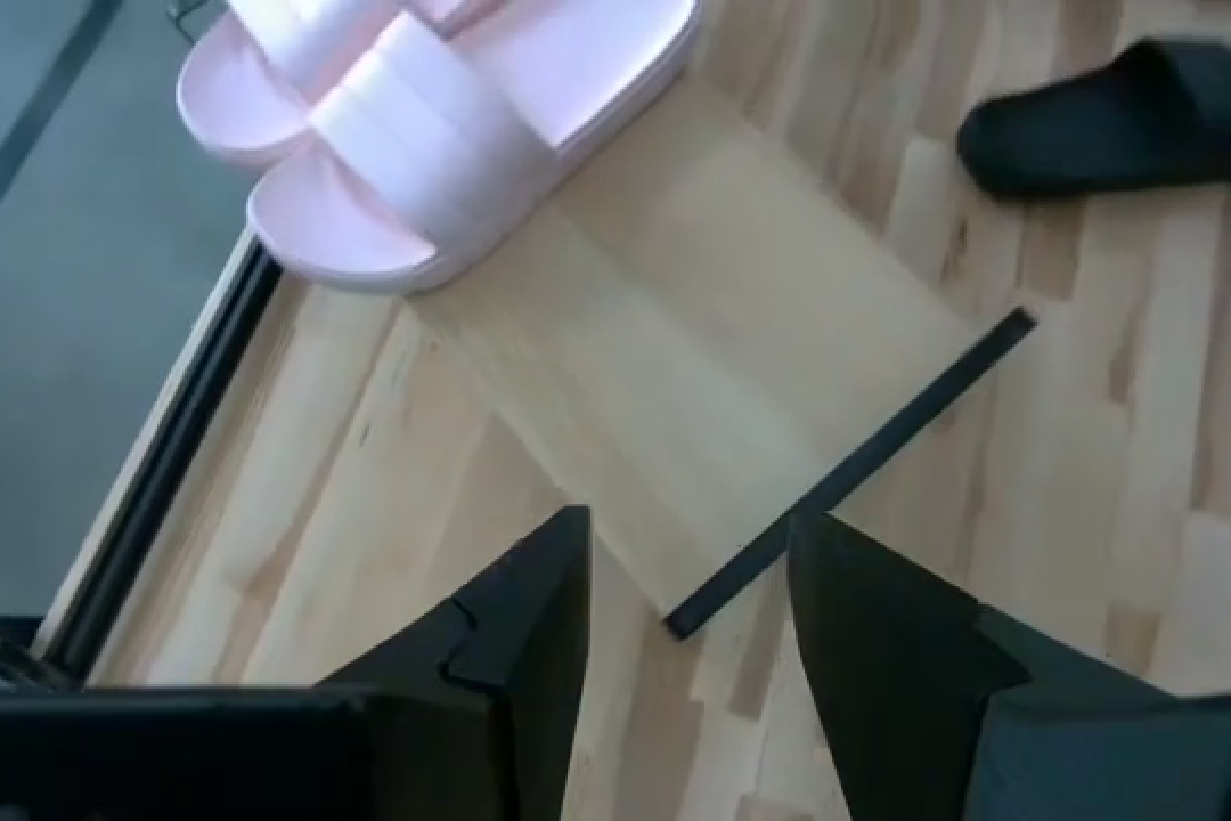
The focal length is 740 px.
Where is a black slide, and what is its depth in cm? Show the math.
Position in the image: (1186, 115)
Edges: (1132, 45), (1144, 188)
Size in pixels = sqrt((1144 - 1132)^2 + (188 - 45)^2) = 144 px
Real size ≈ 9.8 cm
Depth = focal length * real size / size in pixels = 740 * 9.8 / 144 = 50.4 cm
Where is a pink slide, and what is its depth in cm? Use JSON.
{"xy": [461, 122], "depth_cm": 32.1}
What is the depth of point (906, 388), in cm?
33.2
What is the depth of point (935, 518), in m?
0.464
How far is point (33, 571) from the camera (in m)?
1.354
